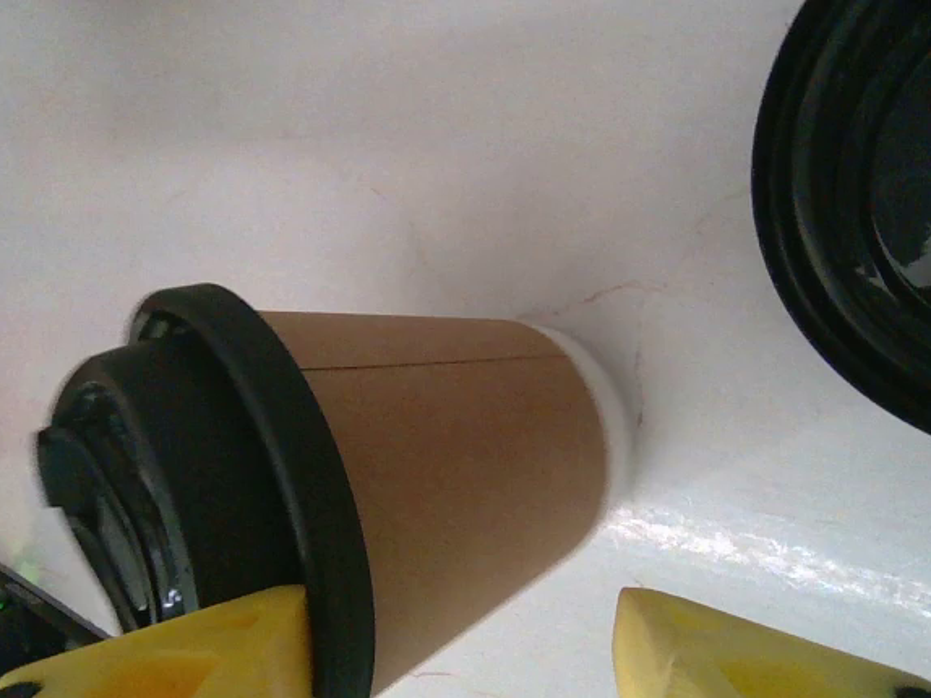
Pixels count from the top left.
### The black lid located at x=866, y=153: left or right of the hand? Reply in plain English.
For alignment with the black lid located at x=866, y=153, the direction of travel is right.

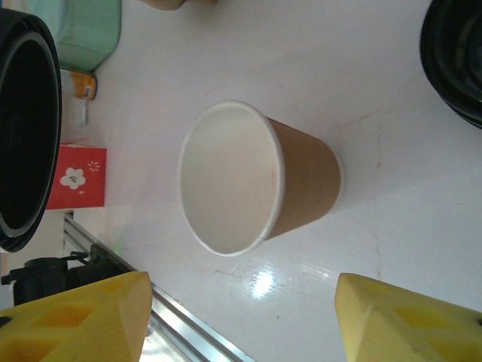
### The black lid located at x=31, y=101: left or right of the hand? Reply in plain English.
For alignment with the black lid located at x=31, y=101, the direction of travel is left.

